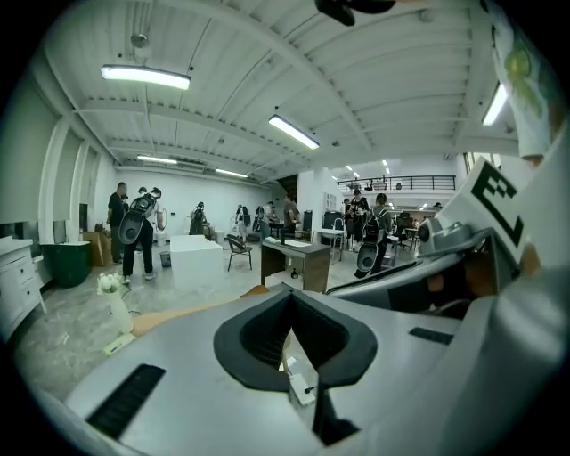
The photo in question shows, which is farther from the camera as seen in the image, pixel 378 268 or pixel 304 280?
pixel 378 268

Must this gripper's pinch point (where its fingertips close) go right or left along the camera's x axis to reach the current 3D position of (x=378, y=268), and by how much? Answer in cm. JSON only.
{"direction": "right", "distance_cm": 141.6}

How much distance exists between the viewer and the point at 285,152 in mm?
3157

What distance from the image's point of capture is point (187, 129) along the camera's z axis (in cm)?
209.8

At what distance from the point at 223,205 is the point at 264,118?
3.846m

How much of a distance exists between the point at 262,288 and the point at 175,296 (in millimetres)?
1402

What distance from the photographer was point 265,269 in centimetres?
175.1

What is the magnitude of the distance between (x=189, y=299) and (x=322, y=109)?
10.820 ft

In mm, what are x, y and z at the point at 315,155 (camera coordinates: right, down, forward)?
(758, -1951, 3411)

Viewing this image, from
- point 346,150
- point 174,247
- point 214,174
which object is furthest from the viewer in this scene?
point 214,174

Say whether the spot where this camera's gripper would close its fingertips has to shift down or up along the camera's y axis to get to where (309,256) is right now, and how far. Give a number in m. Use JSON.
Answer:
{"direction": "down", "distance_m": 0.237}

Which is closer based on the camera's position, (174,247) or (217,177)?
(174,247)

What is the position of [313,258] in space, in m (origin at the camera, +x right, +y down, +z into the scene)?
(0.243, 0.319, 1.279)

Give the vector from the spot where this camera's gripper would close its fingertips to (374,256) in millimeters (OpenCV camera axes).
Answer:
(1285, 396, 1680)

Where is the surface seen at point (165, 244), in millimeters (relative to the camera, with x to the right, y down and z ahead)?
(-4066, 608, 3513)

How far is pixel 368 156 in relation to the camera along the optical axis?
2611mm

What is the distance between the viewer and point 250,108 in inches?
68.69

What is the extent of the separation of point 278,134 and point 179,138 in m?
2.404

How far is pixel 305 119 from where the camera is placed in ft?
6.566

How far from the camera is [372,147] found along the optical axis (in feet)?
8.166

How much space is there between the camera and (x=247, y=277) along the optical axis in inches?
83.84

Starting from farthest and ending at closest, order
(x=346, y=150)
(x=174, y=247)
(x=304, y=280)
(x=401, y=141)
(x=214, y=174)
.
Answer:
(x=214, y=174), (x=346, y=150), (x=401, y=141), (x=174, y=247), (x=304, y=280)

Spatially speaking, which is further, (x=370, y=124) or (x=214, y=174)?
(x=214, y=174)

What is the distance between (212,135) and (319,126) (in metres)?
2.333

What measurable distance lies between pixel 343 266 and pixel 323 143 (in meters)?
2.867

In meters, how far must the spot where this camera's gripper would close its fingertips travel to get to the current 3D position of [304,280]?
1.231

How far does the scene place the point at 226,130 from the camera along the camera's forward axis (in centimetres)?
212.3
